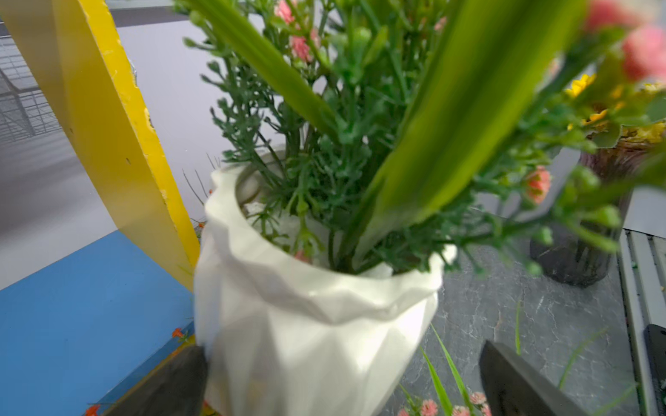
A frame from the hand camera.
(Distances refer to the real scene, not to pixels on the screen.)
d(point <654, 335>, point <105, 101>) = 60.3 cm
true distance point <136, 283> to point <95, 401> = 10.4 cm
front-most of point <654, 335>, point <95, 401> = point <95, 401>
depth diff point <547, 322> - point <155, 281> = 9.2 cm
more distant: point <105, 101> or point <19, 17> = point <19, 17>
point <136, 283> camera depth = 29.0 cm
